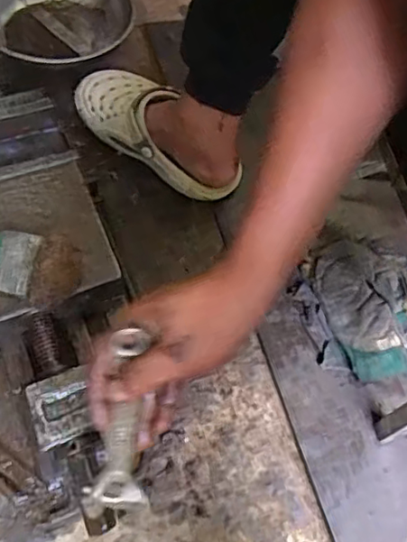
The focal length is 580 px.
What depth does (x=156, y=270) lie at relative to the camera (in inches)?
29.42

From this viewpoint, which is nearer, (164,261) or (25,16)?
(164,261)

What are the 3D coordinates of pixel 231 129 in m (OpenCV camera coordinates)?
(0.034, -0.171, 0.689)

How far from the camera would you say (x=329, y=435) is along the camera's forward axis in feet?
2.168

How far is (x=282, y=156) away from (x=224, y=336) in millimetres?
117

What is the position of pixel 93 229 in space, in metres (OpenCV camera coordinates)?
(-0.117, -0.046, 0.622)

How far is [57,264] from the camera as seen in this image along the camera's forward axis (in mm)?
549

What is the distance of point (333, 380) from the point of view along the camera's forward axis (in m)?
0.689

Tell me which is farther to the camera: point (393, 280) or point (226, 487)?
point (393, 280)

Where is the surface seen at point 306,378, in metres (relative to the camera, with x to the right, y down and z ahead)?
(0.114, 0.115, 0.689)

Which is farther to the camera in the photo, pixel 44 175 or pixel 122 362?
pixel 44 175

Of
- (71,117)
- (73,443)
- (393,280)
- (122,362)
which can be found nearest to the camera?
(122,362)

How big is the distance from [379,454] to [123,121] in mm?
498

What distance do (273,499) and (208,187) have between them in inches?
14.21

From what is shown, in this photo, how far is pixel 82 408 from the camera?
53.0 centimetres

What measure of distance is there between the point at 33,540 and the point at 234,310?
1.205ft

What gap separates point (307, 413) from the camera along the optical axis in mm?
671

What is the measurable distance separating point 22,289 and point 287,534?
0.350 metres

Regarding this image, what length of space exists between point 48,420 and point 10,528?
0.148 meters

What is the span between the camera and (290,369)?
693 millimetres

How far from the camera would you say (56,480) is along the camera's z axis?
584 mm

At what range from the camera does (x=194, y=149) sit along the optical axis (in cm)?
70.8

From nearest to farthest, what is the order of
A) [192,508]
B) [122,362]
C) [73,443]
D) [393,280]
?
[122,362], [73,443], [192,508], [393,280]
